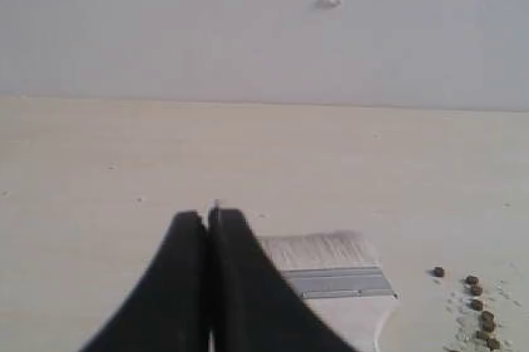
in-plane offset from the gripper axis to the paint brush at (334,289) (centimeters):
right by 9.1 / down by 20.8
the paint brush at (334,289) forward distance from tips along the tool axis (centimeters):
25.3
